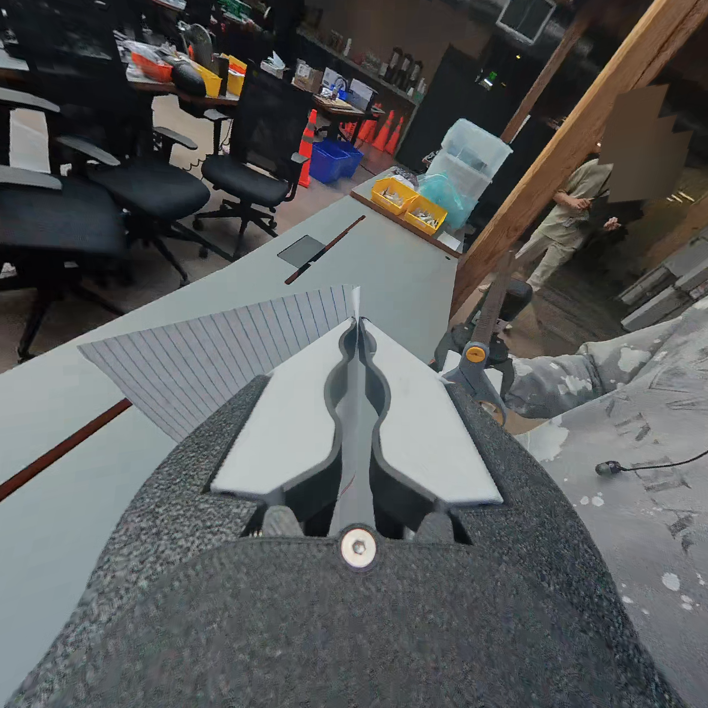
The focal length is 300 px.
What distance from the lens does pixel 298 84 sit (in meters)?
3.386

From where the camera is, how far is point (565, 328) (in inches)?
155.57

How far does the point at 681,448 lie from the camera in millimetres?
283

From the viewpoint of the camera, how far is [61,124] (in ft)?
4.159

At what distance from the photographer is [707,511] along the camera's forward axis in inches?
9.66

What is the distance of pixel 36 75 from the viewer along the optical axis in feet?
3.746

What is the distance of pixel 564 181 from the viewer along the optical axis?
162.5 cm

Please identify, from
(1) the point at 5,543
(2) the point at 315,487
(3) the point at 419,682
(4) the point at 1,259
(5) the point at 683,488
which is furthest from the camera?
(4) the point at 1,259

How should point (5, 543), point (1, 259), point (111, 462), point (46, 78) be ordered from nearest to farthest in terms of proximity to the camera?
point (5, 543) < point (111, 462) < point (1, 259) < point (46, 78)

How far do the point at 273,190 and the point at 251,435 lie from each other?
231.1 centimetres

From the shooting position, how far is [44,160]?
1932 millimetres

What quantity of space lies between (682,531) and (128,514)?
15.25 inches

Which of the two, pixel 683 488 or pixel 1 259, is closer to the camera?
pixel 683 488

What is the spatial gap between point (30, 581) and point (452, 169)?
2252 mm

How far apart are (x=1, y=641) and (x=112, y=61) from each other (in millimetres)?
2095

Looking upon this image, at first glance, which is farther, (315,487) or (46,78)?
(46,78)

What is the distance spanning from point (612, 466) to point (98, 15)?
2284mm

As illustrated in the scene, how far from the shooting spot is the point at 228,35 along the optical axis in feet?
15.205

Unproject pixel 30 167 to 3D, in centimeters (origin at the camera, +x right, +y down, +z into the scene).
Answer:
(-199.3, -115.0, 185.1)

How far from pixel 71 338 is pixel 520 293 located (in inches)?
68.51

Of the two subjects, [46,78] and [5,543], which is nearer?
[5,543]

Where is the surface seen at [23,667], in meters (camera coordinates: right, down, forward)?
(-0.354, 0.336, 0.324)

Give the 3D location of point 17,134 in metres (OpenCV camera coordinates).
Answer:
(-2.196, -1.430, 1.959)
